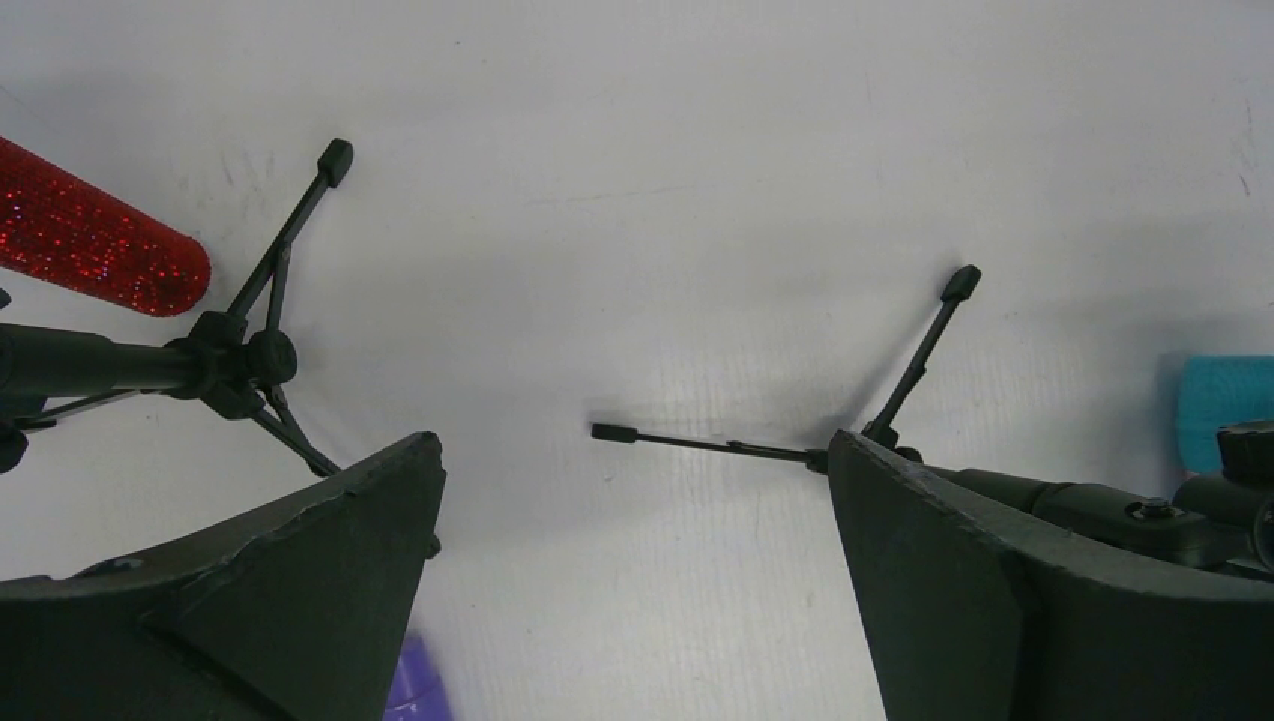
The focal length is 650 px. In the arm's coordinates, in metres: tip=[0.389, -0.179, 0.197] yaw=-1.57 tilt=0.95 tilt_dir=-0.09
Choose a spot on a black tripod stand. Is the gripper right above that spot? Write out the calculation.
Black tripod stand: at (59, 364)
Spot straight below the gripper: (598, 428)
Gap right in the picture ≈ -0.150 m
Gap up in the picture ≈ 0.020 m
Picture right, in the arm's axes = (cos(yaw), sin(yaw)) = (cos(-1.57), sin(-1.57)) = (0.001, -1.000)
Picture up, in the arm's axes = (-sin(yaw), cos(yaw)) = (1.000, 0.001)
Move = gap right × picture right + gap up × picture up = -0.150 × (0.001, -1.000) + 0.020 × (1.000, 0.001) = (0.020, 0.150) m
Target = tip + move = (0.389, -0.179) + (0.020, 0.150) = (0.409, -0.029) m
Length of the move = √(0.020² + 0.150²) = 0.151 m
Lined up (within 0.02 m)? 0.151 ≥ 0.02, so no
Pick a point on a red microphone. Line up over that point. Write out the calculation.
Red microphone: at (81, 241)
Spot straight below the gripper: (598, 428)
Gap right in the picture ≈ -0.186 m
Gap up in the picture ≈ 0.067 m
Picture right, in the arm's axes = (cos(yaw), sin(yaw)) = (cos(-1.57), sin(-1.57)) = (0.001, -1.000)
Picture up, in the arm's axes = (-sin(yaw), cos(yaw)) = (1.000, 0.001)
Move = gap right × picture right + gap up × picture up = -0.186 × (0.001, -1.000) + 0.067 × (1.000, 0.001) = (0.067, 0.186) m
Target = tip + move = (0.389, -0.179) + (0.067, 0.186) = (0.456, 0.007) m
Length of the move = √(0.067² + 0.186²) = 0.198 m
Lined up already (within 0.02 m)? 0.198 ≥ 0.02, so no
